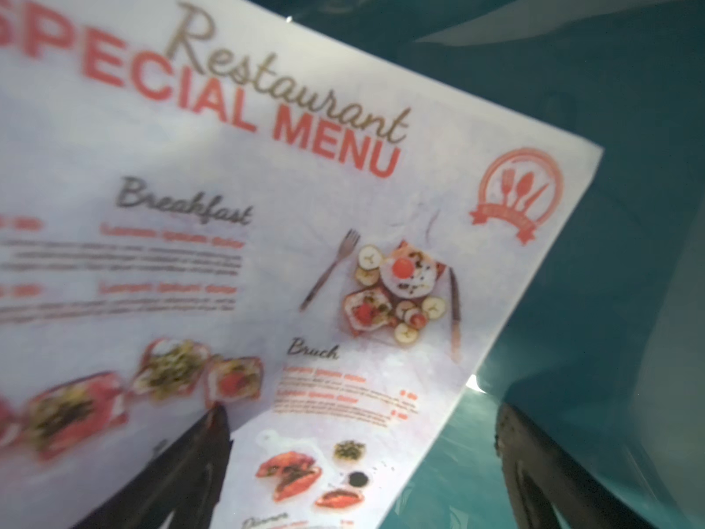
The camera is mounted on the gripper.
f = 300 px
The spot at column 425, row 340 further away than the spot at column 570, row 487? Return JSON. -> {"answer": true}
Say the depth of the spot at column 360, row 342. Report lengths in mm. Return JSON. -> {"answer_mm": 96}
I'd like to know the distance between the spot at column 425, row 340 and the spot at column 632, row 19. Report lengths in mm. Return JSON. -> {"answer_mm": 86}
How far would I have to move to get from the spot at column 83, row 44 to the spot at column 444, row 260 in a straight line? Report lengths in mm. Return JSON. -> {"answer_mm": 95}
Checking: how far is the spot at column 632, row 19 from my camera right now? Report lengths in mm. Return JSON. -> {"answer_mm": 59}
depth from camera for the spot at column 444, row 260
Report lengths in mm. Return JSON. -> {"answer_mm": 86}
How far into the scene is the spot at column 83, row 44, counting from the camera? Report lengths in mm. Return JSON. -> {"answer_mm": 61}
